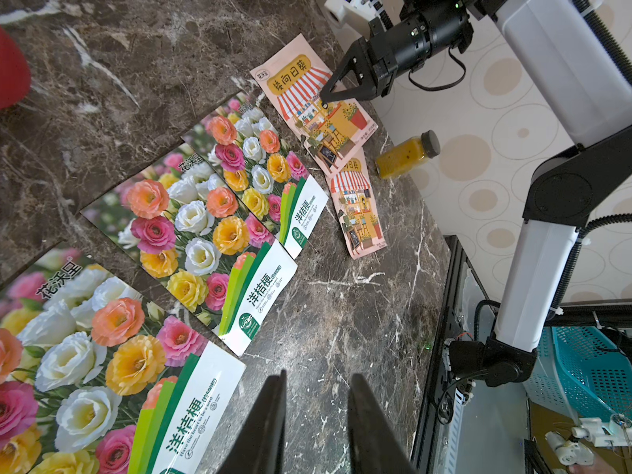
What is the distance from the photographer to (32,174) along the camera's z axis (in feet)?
0.607

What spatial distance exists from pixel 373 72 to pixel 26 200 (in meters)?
0.369

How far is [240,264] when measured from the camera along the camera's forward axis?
27.5cm

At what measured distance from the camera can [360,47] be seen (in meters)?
0.360

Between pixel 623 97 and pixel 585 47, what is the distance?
0.058 meters

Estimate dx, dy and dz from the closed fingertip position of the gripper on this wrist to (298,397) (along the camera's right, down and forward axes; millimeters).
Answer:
(-19, 114, 194)

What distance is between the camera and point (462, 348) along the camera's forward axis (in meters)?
0.494

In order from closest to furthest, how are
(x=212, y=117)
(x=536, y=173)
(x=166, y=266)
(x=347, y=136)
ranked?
(x=166, y=266)
(x=212, y=117)
(x=536, y=173)
(x=347, y=136)

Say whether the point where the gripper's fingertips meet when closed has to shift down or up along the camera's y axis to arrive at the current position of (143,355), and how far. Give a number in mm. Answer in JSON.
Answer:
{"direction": "down", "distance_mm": 36}

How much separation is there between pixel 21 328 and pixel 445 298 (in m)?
0.642

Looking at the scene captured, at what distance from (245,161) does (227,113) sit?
5.7cm

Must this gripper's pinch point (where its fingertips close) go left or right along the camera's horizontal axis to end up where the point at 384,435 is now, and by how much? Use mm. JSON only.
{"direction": "right", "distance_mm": 17}

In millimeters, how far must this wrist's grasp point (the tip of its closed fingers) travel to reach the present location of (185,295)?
178

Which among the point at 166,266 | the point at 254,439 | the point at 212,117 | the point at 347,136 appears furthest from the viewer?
the point at 347,136

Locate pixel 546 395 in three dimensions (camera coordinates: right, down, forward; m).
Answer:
(0.672, 0.434, 0.778)

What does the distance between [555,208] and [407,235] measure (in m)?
0.246

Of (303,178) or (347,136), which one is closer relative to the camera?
(303,178)

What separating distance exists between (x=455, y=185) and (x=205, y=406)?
657mm

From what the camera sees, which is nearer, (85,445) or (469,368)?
(85,445)

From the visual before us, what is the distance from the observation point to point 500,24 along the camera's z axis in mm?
302

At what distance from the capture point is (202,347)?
0.233m

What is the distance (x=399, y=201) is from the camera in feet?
1.804

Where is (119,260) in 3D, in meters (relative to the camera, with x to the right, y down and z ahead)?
(-0.155, 0.018, 0.208)

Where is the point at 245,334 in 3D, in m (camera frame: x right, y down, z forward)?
(-0.070, 0.090, 0.260)

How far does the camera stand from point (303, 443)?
28.2cm

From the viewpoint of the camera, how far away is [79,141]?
20.8 centimetres

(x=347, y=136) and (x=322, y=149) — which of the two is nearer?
(x=322, y=149)
